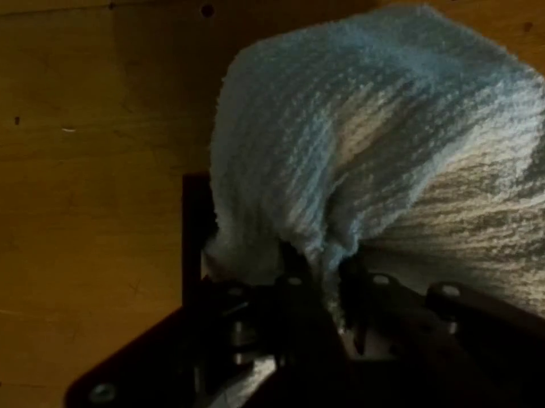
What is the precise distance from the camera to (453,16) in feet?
0.891

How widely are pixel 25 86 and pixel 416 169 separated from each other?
0.294 m

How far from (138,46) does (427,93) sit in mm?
220

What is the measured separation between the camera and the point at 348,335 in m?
0.141

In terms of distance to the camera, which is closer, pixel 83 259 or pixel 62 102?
pixel 62 102

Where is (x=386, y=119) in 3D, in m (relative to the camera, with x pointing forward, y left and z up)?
(0.148, -0.039, 0.029)

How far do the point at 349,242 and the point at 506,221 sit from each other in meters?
0.055

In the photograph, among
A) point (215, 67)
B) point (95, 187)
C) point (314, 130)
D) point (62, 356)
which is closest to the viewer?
point (314, 130)

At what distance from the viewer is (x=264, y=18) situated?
0.921ft

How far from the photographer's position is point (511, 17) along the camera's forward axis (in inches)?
10.61

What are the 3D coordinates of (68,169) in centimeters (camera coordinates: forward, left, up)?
(31.1, 15.7, 2.7)

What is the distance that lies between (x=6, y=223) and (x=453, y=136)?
332 mm

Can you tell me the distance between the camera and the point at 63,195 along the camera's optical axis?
1.033 feet

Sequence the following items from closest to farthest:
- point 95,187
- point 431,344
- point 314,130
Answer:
point 431,344, point 314,130, point 95,187

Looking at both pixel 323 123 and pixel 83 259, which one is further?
pixel 83 259

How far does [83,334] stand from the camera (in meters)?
0.334

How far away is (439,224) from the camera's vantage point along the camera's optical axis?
15.5 centimetres

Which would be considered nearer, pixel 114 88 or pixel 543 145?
pixel 543 145

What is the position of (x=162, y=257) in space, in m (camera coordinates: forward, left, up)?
(0.316, 0.085, -0.042)

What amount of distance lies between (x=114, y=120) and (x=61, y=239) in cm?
10.7

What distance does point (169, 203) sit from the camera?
1.012ft

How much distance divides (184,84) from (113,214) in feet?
0.371

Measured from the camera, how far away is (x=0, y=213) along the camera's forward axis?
323 millimetres
